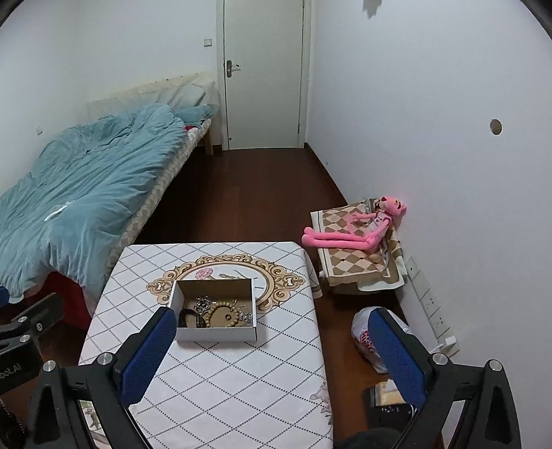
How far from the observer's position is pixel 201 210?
1581mm

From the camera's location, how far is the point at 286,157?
2398 millimetres

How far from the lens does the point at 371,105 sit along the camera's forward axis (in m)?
1.058

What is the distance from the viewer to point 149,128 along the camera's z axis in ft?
4.348

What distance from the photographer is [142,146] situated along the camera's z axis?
1089 millimetres

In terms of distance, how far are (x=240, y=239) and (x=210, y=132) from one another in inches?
62.21

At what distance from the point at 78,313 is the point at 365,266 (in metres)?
1.122

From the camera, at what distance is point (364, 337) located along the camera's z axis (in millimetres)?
714

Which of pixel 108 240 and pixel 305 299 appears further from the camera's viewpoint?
pixel 108 240

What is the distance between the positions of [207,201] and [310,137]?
1.363m

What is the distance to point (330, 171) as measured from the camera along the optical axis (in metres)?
1.858

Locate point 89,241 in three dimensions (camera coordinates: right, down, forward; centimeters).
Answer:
(-52.7, 3.5, 49.5)

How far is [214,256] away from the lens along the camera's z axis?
0.628 m

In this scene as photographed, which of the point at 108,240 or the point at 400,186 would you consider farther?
the point at 400,186

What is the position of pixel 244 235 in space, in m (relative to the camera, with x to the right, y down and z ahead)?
(-0.190, 0.065, 1.391)

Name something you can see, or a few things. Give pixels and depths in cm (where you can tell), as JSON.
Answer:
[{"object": "dark wood floor", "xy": [255, 191], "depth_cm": 180.3}, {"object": "small white cardboard box", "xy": [216, 334], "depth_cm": 40.2}, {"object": "patterned table", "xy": [236, 401], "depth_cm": 33.1}, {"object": "black band", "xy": [189, 318]}, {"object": "checkered cushion", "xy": [356, 266], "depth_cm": 90.3}, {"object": "wooden bead bracelet", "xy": [223, 315]}]

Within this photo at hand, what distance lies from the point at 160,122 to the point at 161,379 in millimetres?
1607

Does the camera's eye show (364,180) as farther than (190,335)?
Yes
